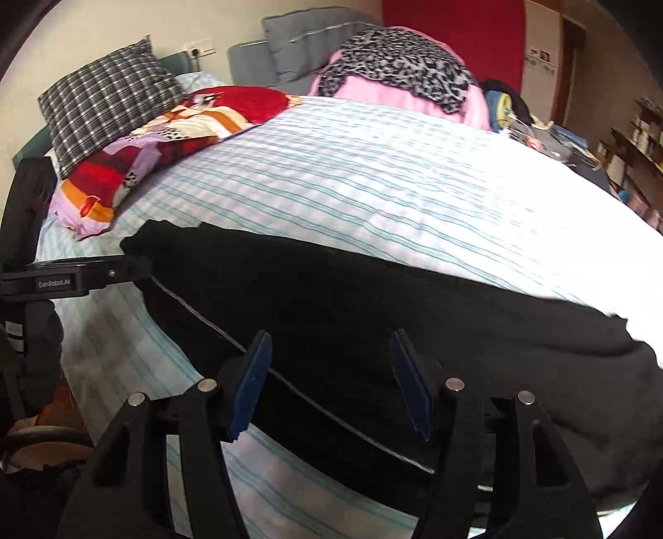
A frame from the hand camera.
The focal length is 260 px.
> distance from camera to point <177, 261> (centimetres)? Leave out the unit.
24.4
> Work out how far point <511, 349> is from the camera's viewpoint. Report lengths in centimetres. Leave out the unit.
18.3
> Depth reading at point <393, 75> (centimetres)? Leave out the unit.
72.6
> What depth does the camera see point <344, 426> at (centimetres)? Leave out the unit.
15.2
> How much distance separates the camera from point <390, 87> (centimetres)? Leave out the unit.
76.6
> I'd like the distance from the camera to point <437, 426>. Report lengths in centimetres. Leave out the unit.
6.0
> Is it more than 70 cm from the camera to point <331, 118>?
No
